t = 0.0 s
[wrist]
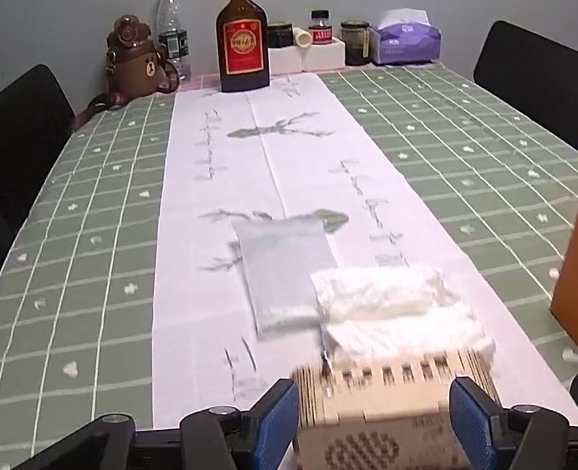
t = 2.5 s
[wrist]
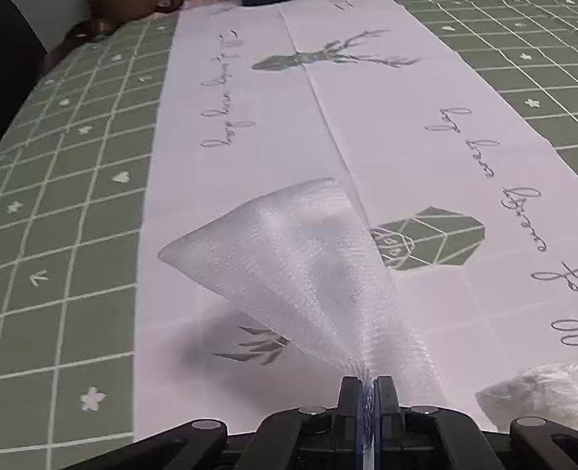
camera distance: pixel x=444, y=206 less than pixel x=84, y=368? No
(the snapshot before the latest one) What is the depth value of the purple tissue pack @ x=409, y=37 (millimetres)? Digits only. 1012
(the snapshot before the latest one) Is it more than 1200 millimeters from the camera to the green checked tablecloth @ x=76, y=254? No
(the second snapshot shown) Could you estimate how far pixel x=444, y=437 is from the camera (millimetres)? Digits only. 86
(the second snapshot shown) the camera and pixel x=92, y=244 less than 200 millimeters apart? No
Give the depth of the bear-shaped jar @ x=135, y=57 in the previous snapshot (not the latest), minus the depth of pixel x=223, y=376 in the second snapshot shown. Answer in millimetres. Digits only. 698
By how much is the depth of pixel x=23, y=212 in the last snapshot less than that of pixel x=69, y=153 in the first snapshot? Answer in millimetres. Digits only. 401
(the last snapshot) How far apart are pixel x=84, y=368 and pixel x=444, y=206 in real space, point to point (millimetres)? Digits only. 228
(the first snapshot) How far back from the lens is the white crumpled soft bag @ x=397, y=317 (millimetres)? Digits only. 362
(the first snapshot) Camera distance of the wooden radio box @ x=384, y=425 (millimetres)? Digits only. 234
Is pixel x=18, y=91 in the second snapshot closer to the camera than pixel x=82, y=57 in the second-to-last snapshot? Yes
